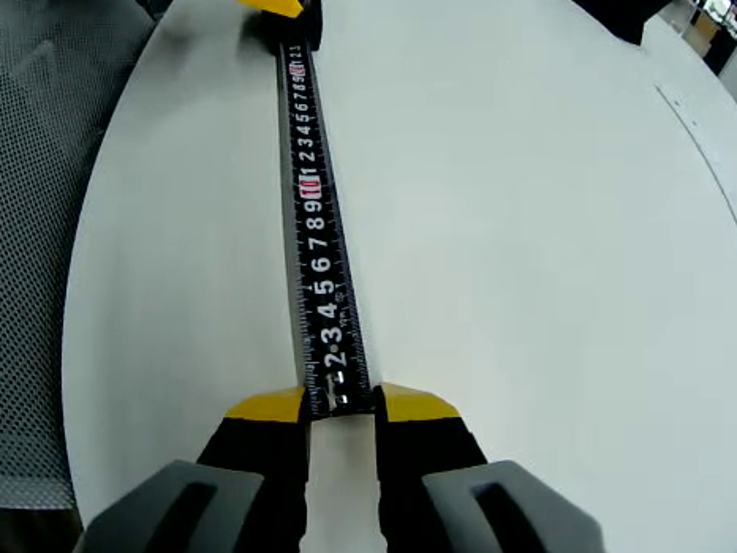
Question: Find the distance between the tape measure and the camera.
a: 3 inches
b: 5 inches
c: 7 inches
d: 11 inches
Answer: b: 5 inches

Question: What's the actual width across the tape measure?
a: 1 inch
b: 2 inches
Answer: a: 1 inch

